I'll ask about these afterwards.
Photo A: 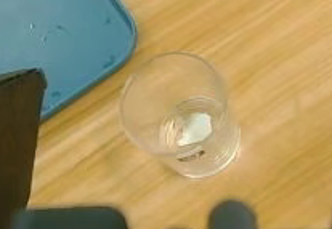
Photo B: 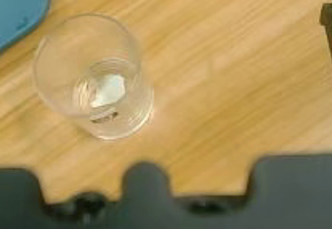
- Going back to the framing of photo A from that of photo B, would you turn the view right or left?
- Left.
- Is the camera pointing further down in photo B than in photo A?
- Yes.
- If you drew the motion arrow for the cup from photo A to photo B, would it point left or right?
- Left.
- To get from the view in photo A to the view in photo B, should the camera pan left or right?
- Right.
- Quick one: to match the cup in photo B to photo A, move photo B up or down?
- Down.
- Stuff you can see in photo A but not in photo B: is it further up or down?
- Up.
